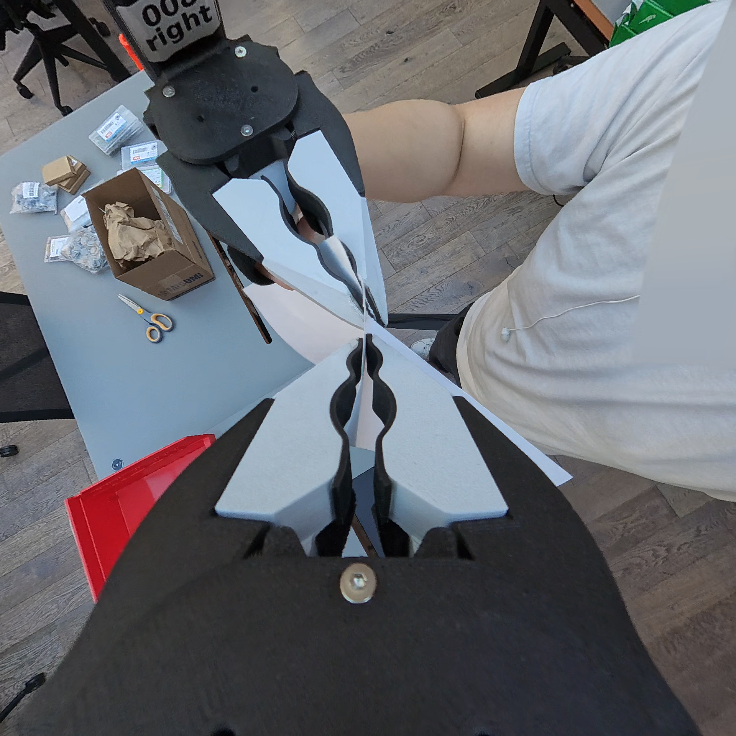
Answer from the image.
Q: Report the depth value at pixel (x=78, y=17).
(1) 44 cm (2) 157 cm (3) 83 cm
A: 2
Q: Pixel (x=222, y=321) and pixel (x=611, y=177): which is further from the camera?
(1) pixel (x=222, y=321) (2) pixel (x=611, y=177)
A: 1
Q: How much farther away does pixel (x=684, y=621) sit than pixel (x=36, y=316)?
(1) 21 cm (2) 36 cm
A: 2
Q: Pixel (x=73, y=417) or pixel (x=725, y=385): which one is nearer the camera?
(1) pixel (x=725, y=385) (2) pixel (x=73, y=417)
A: 1
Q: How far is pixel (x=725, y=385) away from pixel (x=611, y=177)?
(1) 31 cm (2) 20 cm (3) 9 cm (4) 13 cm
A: 2
